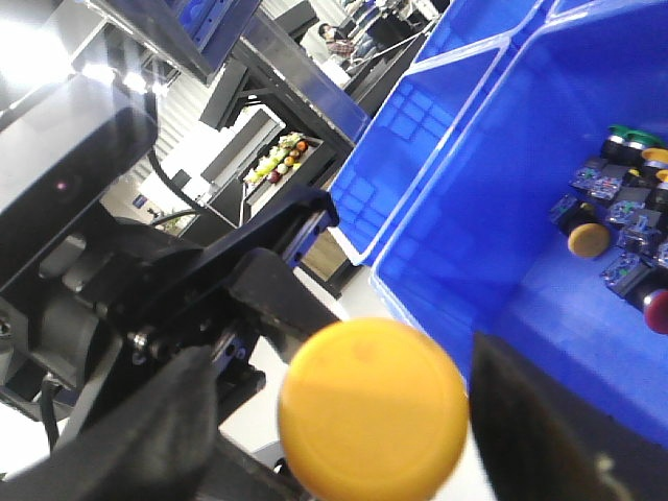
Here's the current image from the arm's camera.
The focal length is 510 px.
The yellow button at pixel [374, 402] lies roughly 2 cm from the fingertips.
